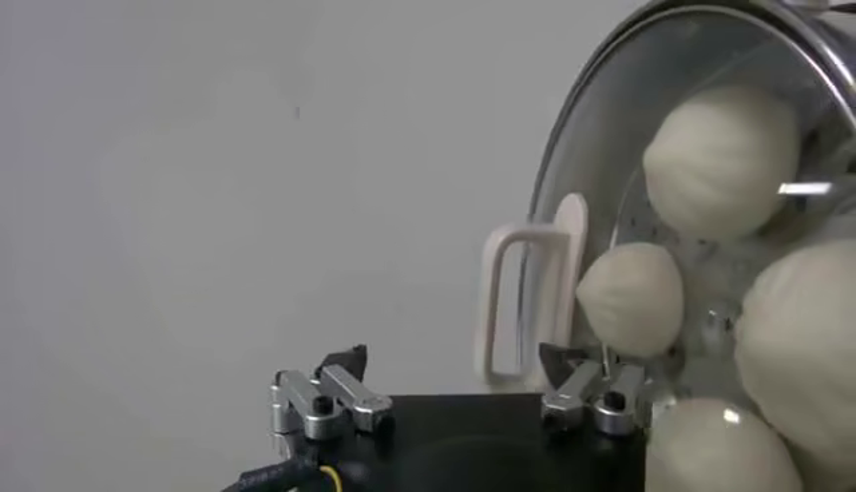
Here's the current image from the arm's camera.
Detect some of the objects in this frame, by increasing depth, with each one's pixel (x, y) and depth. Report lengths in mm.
white steamed bun: [714, 169]; 201 mm
white steamed bun: [631, 297]; 270 mm

